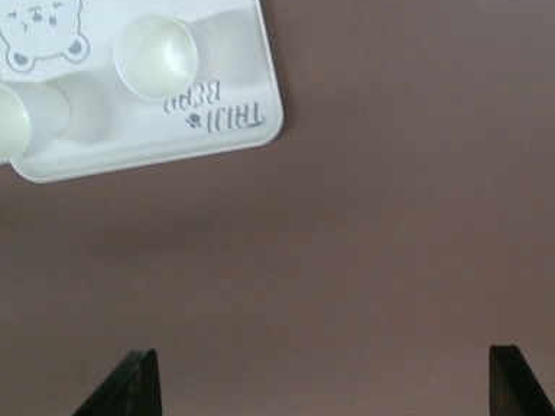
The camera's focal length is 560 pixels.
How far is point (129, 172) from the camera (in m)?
0.61
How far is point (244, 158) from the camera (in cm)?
59.2
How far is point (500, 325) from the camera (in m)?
0.61
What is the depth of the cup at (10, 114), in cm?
52.4
